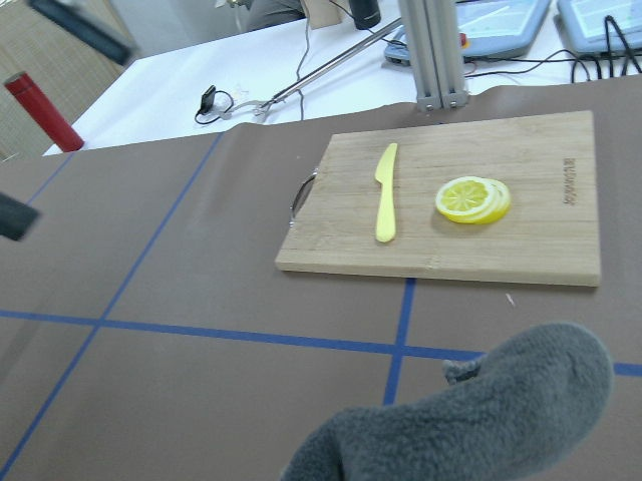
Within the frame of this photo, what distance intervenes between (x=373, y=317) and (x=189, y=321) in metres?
0.231

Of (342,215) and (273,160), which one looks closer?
(342,215)

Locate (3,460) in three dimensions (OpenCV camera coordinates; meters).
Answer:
(-0.351, 0.245, 0.508)

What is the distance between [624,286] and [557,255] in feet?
0.194

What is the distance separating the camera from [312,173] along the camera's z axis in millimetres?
684

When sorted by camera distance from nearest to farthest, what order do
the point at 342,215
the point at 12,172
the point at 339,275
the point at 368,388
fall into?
1. the point at 368,388
2. the point at 339,275
3. the point at 342,215
4. the point at 12,172

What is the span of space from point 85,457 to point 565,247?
522 mm

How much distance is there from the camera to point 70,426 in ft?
1.673

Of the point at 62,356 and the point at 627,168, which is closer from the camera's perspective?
the point at 627,168

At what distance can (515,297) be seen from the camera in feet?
1.423

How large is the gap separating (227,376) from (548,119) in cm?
49.3

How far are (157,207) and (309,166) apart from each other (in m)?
0.264

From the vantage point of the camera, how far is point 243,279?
57.8cm

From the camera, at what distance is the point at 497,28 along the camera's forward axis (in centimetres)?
80.1

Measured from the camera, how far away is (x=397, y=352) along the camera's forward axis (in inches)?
17.25

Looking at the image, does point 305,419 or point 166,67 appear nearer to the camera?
point 305,419

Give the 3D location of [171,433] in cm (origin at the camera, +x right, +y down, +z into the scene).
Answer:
(-15.0, 19.4, 46.1)

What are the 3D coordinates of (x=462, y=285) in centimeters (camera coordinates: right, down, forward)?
(14.1, 4.6, 46.2)

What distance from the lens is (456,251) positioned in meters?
0.477

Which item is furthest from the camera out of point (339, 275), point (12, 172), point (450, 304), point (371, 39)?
point (12, 172)

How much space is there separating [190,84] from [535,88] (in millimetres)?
826

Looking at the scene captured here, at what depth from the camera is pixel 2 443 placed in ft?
1.723

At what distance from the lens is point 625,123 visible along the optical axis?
531 millimetres
